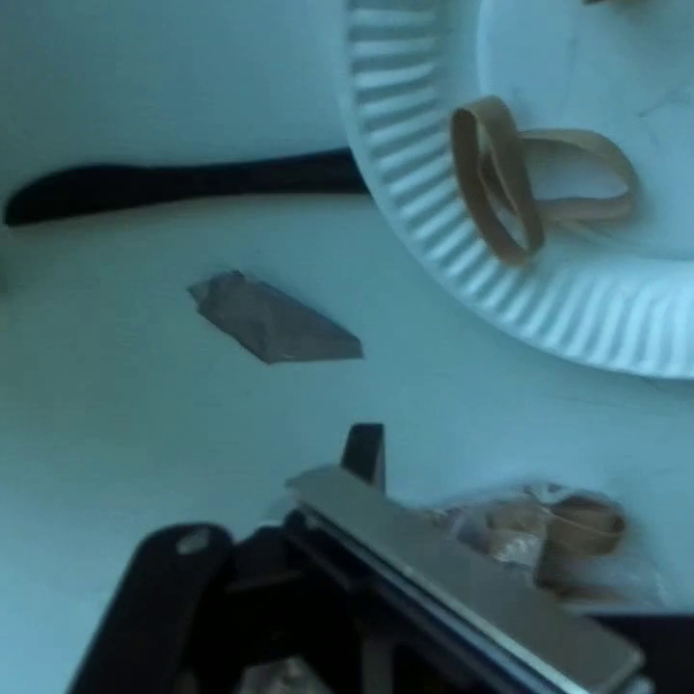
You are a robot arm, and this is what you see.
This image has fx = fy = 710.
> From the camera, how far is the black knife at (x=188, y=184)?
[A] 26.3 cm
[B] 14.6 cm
[A]
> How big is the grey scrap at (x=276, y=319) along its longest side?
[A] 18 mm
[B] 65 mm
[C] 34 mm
[B]
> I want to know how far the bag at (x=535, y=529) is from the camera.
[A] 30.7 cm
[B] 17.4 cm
[A]
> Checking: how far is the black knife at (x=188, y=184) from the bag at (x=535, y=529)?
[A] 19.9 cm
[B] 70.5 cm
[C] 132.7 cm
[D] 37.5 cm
[A]
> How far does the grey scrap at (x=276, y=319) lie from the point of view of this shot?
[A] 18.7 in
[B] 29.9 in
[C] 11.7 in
[C]
